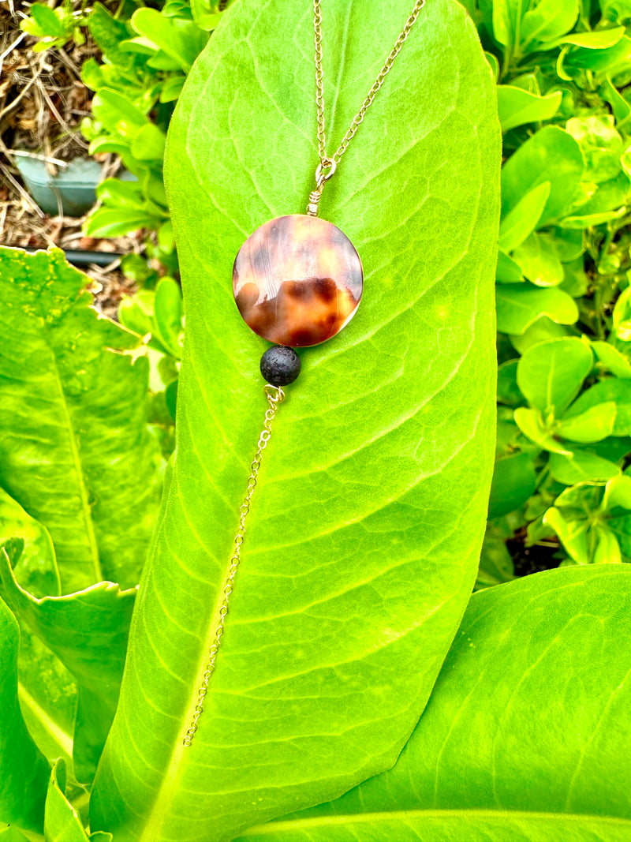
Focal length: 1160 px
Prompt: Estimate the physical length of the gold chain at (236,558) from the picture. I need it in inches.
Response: 2.9

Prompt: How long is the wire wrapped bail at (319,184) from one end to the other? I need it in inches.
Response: 0.5

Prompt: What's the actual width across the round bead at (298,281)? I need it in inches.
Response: 1.0

